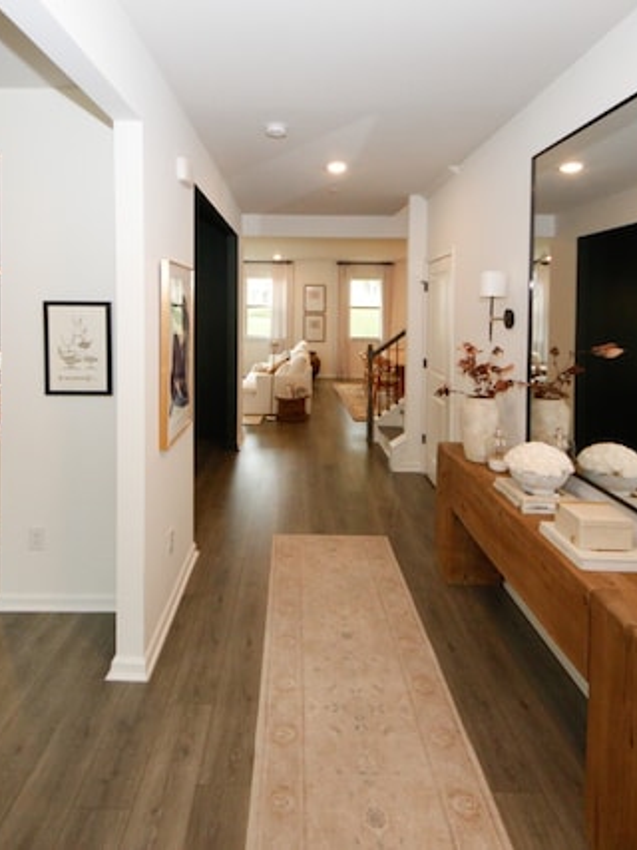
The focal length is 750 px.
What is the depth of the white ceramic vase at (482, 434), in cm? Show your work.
Opposite edges: (481, 397), (480, 463)
Real size ≈ 35.1 cm
Apparent size = √((481 - 480)² + (463 - 397)²) = 66 px
Depth = focal length · real size / apparent size = 750 · 35.1 / 66 = 398.9 cm
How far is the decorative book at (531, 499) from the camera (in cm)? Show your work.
Opposite edges: (493, 482), (557, 504)
Real size ≈ 27.0 cm
Apparent size = √((557 - 493)² + (504 - 482)²) = 68 px
Depth = focal length · real size / apparent size = 750 · 27.0 / 68 = 297.8 cm
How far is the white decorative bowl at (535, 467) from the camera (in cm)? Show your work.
Opposite edges: (506, 466), (574, 466)
Real size ≈ 27.3 cm
Apparent size = 574 - 506 = 68 px
Depth = focal length · real size / apparent size = 750 · 27.3 / 68 = 301.1 cm
